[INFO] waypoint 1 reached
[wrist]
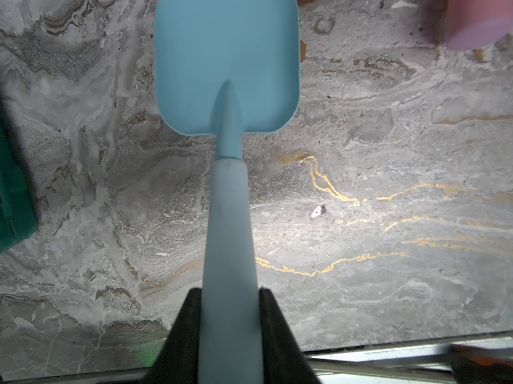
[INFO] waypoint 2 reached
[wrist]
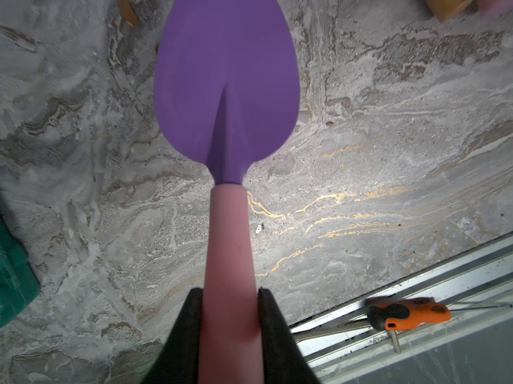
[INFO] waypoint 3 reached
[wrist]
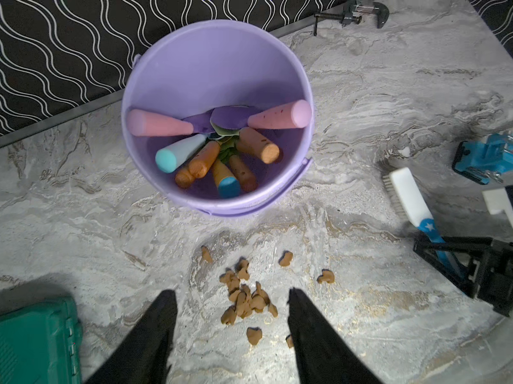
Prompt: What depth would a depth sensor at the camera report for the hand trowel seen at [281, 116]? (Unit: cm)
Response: 22.6

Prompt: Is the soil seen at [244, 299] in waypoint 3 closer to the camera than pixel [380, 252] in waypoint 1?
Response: no

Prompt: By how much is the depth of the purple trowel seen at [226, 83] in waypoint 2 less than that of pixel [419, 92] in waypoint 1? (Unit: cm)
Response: 5.7

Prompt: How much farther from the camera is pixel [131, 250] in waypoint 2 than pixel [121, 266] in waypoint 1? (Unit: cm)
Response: 3.6

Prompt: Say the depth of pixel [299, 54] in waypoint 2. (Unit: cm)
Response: 21.8

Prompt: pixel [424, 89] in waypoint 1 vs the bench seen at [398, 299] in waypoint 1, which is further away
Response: bench seen at [398, 299] in waypoint 1

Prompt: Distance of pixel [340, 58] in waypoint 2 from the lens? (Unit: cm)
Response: 22.2

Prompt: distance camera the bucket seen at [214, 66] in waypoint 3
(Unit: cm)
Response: 28.7

